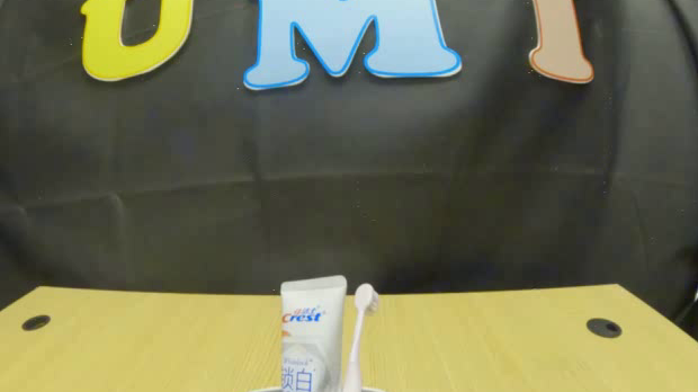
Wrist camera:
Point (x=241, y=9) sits six hundred fifty-four millimetres from the camera.
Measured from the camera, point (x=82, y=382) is two hundred eighty-nine millimetres away.
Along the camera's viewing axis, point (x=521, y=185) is six hundred fifty millimetres out.
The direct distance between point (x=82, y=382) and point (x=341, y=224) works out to five hundred nineteen millimetres.
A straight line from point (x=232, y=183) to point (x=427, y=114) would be three hundred ninety-four millimetres long.
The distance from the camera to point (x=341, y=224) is six hundred fifty-seven millimetres.
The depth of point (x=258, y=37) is six hundred forty-nine millimetres.
